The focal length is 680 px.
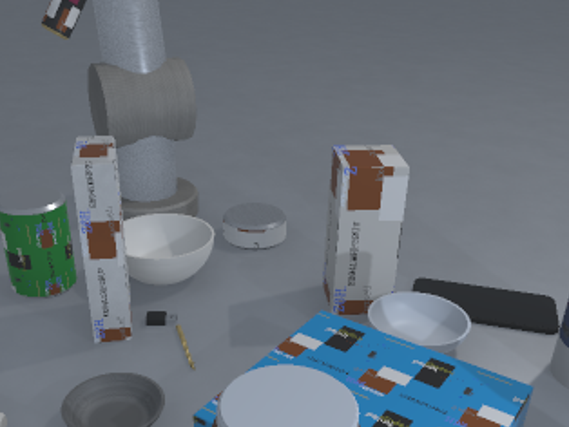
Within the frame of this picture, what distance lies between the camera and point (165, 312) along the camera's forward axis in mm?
720

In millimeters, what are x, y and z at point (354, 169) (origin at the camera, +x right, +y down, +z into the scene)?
(68, -43, 677)

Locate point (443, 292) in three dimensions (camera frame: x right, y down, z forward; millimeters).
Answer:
(183, 91, 782)

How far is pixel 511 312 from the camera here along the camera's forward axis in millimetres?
746

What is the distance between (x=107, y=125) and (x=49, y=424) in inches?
16.50

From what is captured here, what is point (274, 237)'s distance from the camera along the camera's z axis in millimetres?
885

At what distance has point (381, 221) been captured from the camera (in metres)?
0.703

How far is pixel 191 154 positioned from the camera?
123.1 centimetres

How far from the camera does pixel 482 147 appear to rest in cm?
131.1

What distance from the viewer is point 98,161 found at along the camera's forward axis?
61.3 cm

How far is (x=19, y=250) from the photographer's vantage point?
72.8 centimetres

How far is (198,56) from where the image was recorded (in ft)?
6.661

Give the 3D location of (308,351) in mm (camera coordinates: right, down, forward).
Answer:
(22, 121, 585)
